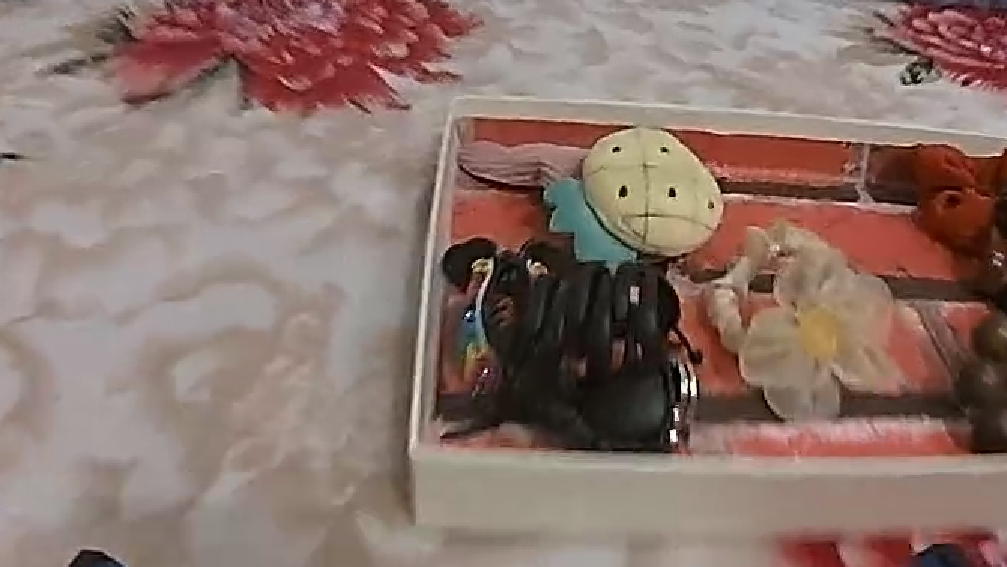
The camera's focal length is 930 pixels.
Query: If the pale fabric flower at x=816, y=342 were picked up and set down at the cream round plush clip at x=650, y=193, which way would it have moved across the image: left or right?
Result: Left.
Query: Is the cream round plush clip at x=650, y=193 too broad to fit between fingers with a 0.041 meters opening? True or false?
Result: True.
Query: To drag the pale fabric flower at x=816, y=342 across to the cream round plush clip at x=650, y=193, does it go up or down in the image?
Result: Up.
